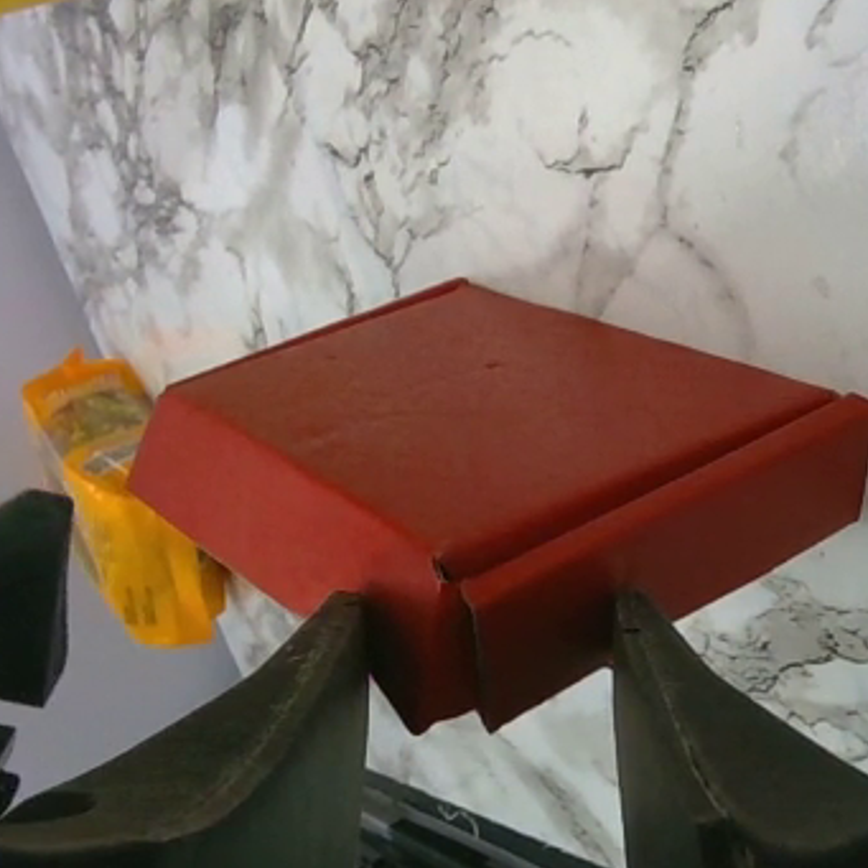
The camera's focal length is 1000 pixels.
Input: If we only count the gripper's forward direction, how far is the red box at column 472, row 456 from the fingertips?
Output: 2.5 centimeters
